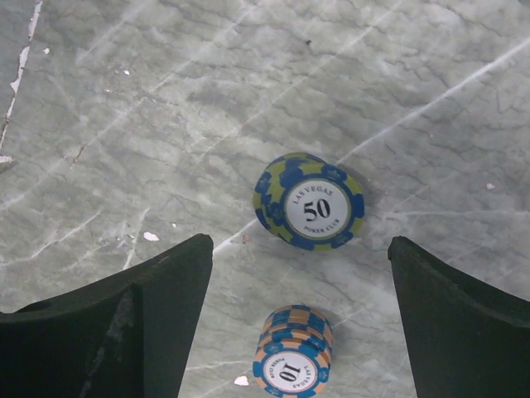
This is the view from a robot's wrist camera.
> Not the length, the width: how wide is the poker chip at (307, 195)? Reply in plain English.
The poker chip at (307, 195) is roughly 4.8 centimeters across.
